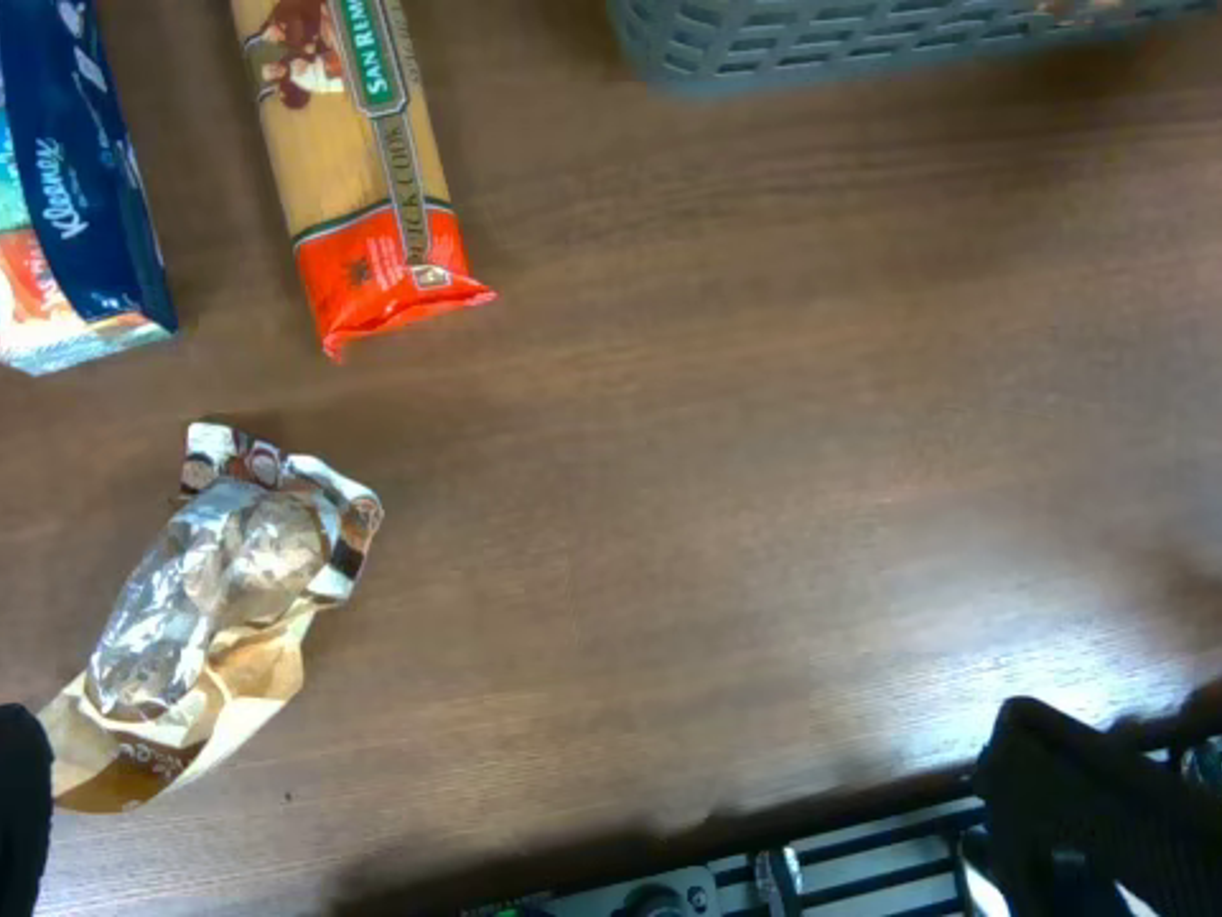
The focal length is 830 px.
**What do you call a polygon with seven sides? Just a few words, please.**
A heptagon

**Could you tell me how long the crumpled wrapper near (222, 599) is in the real world, in cm? Just the number.**
18.1

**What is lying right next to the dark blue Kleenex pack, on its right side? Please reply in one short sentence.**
A packet of San Remo pasta is lying to the right of the Kleenex pack.

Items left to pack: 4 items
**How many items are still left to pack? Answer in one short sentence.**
There are 4 items left to pack.

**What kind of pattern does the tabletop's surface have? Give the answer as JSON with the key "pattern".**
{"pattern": "wood grain"}

**How wide does the hand have to open to take the crumpled wrapper near (222, 599), in cm? Just the number.**
9.1

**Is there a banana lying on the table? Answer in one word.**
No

